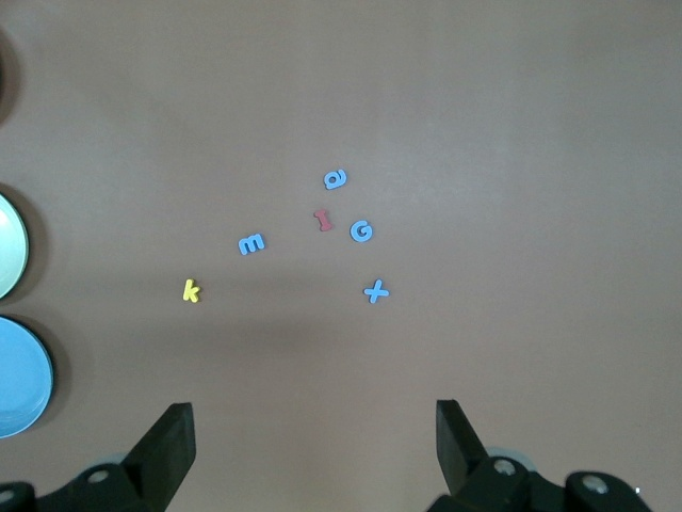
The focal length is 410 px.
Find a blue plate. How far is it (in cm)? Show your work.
Location: (25, 360)
Opposite edges: (26, 329), (26, 428)
Apparent size = 428 - 329 = 99 px
True size ≈ 15.8 cm
Distance from the camera = focal length × true size / apparent size = 410 × 15.8 / 99 = 65.4 cm
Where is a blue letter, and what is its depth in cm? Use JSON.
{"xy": [252, 244], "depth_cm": 63.0}
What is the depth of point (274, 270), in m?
0.636
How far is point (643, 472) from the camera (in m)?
0.660
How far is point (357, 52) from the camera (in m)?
0.603
